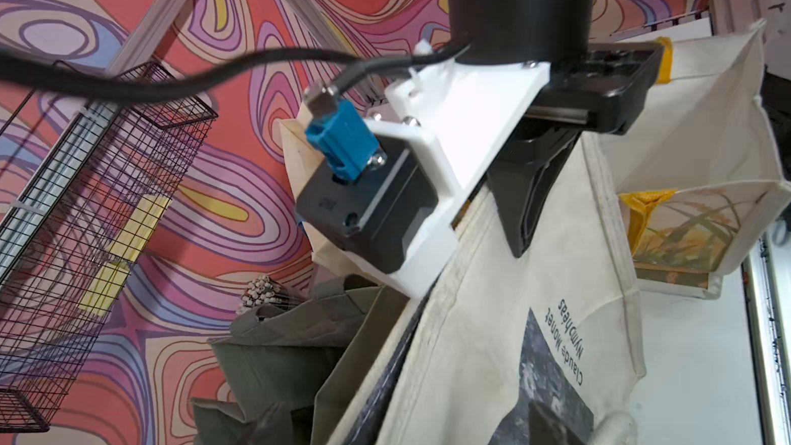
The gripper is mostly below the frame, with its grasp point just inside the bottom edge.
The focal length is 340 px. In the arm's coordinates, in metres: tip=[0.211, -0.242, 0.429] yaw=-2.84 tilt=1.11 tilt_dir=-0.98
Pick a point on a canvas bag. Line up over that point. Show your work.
Canvas bag: pixel (704, 190)
Going straight down, the gripper lands at: (481, 434)
Gap right in the picture ≈ 0.148 m
Gap up in the picture ≈ 0.151 m
Picture right, in the arm's axes = (cos(yaw), sin(yaw)) = (cos(-2.84), sin(-2.84)) = (-0.955, -0.297)
Picture up, in the arm's axes = (-sin(yaw), cos(yaw)) = (0.297, -0.955)
Move = gap right × picture right + gap up × picture up = 0.148 × (-0.955, -0.297) + 0.151 × (0.297, -0.955) = (-0.096, -0.188) m
New position = tip + move = (0.211, -0.242) + (-0.096, -0.188) = (0.115, -0.430) m
Length of the move = √((-0.096)² + (-0.188)²) = 0.211 m
Lined up before the move (within 0.02 m)? 0.211 ≥ 0.02, so no
